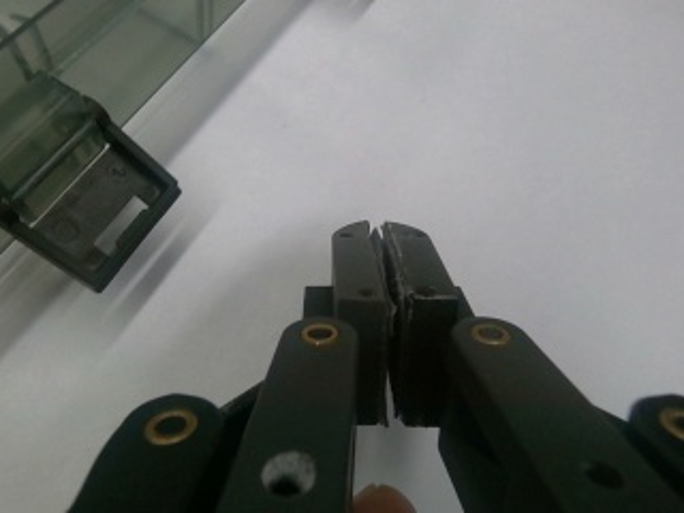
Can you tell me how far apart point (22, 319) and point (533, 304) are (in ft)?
0.400

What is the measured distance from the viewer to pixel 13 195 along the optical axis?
0.243 ft

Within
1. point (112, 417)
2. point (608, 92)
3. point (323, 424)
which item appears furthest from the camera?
point (608, 92)

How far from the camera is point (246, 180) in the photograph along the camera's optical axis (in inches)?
4.63

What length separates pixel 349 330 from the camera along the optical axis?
73mm

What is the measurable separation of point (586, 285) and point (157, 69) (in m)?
0.128

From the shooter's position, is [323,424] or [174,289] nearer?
[323,424]

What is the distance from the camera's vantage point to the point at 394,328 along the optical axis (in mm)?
83

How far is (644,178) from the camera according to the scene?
0.154m

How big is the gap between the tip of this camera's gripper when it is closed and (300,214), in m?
0.022

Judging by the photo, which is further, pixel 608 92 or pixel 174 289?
pixel 608 92

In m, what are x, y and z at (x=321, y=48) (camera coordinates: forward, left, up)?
(0.140, 0.006, 0.063)

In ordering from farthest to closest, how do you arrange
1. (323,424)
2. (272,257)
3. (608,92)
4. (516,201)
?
1. (608,92)
2. (516,201)
3. (272,257)
4. (323,424)

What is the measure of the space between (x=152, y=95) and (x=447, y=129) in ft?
0.274

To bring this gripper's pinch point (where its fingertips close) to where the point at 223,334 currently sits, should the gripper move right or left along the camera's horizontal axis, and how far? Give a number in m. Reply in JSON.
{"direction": "left", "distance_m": 0.033}

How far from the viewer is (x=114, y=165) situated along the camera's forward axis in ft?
0.294

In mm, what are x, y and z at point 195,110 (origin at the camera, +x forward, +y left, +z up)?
(121, 39, 39)

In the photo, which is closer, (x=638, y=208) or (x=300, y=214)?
(x=300, y=214)

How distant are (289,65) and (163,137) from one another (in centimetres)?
4.3

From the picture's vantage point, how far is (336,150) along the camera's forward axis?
12.8 cm

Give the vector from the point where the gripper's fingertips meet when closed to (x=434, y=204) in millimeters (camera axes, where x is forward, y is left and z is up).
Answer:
(17, -19, 16)

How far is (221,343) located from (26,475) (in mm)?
43

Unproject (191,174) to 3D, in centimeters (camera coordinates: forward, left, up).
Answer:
(11.4, 3.8, 2.0)

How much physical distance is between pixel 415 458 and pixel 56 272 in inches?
3.49

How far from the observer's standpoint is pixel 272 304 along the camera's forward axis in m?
0.108

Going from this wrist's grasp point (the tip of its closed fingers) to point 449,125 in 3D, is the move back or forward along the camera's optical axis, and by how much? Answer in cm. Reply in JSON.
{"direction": "forward", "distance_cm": 2.9}

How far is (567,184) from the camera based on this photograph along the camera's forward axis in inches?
5.68
